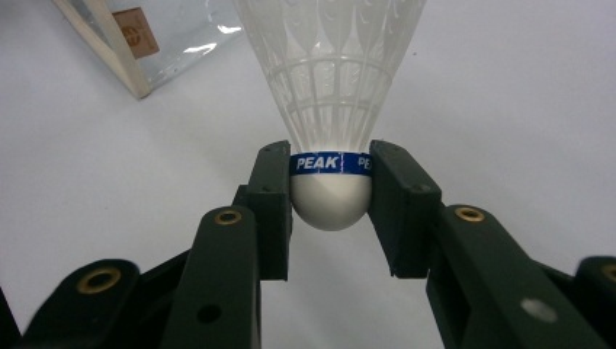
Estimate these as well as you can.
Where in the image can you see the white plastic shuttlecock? column 330, row 109
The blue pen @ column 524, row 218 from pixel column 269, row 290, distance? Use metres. No blue pen in this image
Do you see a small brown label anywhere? Yes
